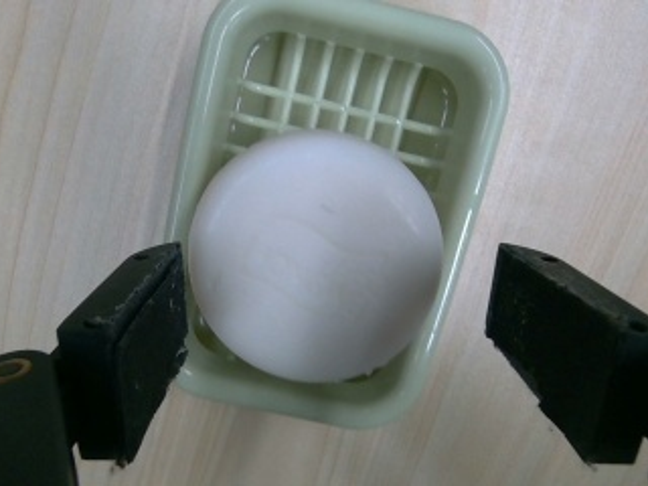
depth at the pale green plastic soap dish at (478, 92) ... 4.7 in
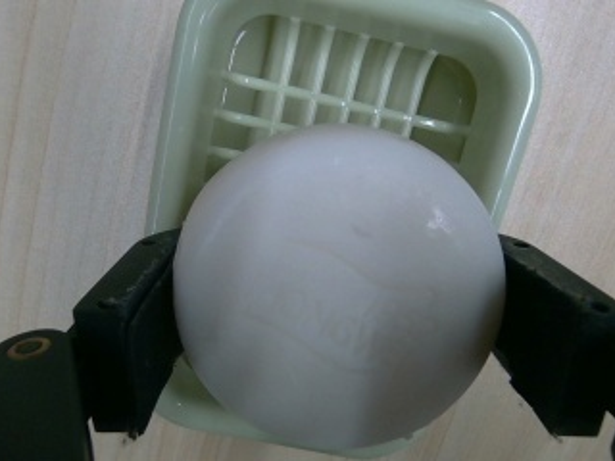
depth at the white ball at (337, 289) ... 2.8 in
